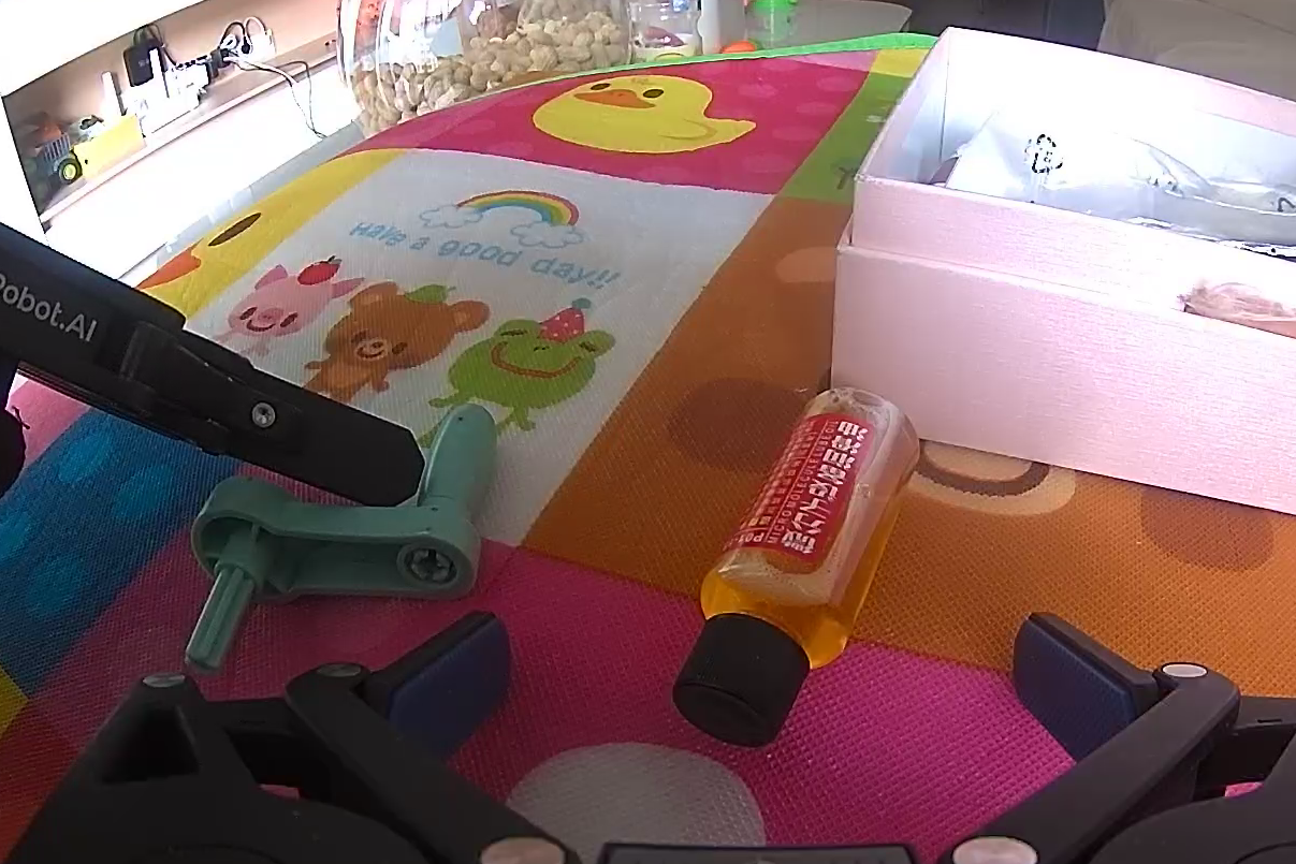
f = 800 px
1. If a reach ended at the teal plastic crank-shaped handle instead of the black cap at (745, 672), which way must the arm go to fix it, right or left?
right
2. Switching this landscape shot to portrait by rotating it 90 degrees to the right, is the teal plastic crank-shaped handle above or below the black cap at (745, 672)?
above
